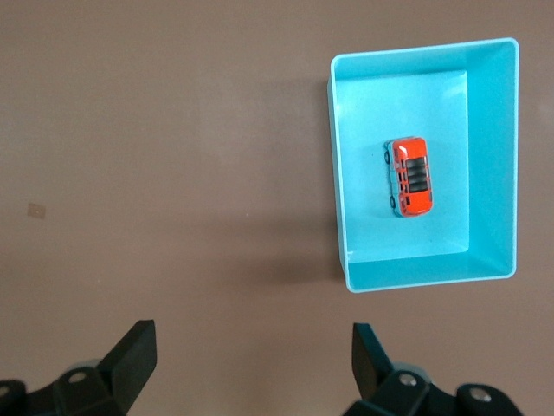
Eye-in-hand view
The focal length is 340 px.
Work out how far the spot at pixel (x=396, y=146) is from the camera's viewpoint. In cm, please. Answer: Roughly 49.2 centimetres from the viewpoint.
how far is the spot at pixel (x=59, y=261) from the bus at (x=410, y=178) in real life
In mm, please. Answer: About 580 millimetres apart.
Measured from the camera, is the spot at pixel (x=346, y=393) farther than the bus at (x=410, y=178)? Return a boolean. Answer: true
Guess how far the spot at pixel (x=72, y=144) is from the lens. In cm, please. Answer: 52.9 centimetres.
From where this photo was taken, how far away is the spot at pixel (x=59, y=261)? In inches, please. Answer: 21.9 inches.
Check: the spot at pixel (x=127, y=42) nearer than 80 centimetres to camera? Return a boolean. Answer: true
